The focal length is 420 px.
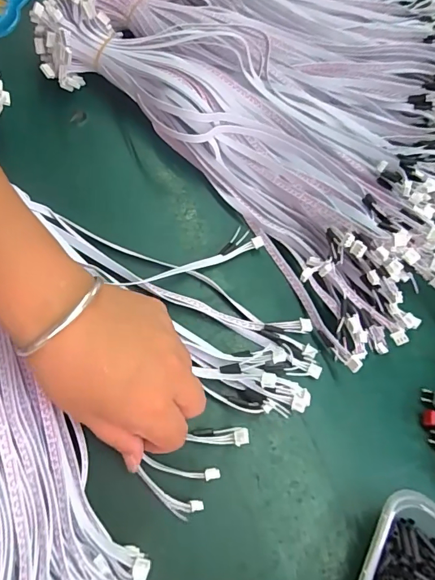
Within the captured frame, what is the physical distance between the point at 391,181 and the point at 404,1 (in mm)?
307

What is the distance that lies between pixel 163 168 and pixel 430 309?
25.7 cm

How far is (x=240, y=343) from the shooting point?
1.099 ft

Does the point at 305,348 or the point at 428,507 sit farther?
the point at 305,348

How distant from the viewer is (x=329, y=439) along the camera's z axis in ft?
1.055

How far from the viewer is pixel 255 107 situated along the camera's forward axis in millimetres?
382

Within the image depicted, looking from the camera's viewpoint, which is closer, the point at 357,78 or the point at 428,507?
the point at 428,507

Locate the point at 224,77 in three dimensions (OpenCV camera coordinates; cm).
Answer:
(0.6, -20.6, 37.8)

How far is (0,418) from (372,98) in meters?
0.423

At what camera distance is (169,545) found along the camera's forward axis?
280 millimetres

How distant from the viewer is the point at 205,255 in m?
0.348

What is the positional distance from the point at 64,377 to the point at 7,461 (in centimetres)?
6.9

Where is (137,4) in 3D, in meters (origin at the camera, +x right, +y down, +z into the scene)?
(-0.085, -0.304, 0.396)

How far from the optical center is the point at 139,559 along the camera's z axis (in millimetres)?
255

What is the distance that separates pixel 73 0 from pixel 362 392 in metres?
0.419

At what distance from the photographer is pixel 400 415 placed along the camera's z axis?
1.105 ft

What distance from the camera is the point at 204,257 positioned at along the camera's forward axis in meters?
0.346

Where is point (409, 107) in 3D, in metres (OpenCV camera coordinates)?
(0.179, -0.177, 0.398)

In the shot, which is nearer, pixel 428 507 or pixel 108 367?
pixel 108 367

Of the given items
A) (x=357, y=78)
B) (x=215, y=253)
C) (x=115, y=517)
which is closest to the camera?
(x=115, y=517)

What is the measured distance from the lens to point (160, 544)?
0.916 feet

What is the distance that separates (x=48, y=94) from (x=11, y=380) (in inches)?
10.99

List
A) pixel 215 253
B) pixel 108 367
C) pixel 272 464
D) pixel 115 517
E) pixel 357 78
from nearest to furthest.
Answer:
pixel 108 367 → pixel 115 517 → pixel 272 464 → pixel 215 253 → pixel 357 78
